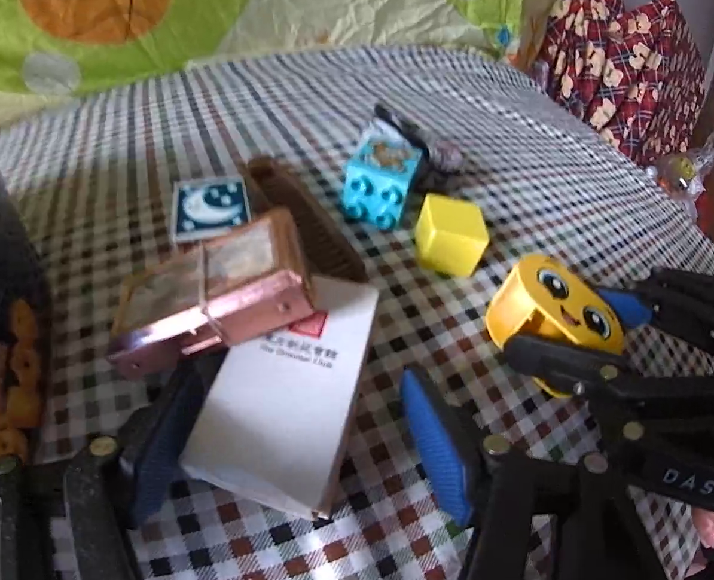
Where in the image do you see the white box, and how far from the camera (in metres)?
[281, 403], 0.096 metres

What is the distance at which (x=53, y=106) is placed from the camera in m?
0.245

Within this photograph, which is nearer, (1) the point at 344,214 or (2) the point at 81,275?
(2) the point at 81,275

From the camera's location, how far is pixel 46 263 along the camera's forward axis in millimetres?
137

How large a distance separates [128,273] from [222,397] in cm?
9.3

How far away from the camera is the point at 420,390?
0.103 metres

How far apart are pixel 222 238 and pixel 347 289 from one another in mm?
46

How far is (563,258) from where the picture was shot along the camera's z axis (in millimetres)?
205

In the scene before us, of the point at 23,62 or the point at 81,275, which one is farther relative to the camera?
the point at 23,62

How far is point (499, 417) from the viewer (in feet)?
0.435

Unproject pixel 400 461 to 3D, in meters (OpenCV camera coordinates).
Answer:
(0.017, 0.059, 0.116)

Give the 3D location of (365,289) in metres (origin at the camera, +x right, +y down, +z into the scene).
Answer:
(0.003, 0.000, 0.124)

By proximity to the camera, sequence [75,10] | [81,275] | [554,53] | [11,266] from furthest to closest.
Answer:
[554,53]
[75,10]
[81,275]
[11,266]

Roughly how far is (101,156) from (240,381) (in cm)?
21.5

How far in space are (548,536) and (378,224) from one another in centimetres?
16.5

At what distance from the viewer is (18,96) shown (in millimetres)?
211

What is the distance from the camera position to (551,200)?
247 millimetres

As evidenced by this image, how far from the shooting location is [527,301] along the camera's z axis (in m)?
0.134
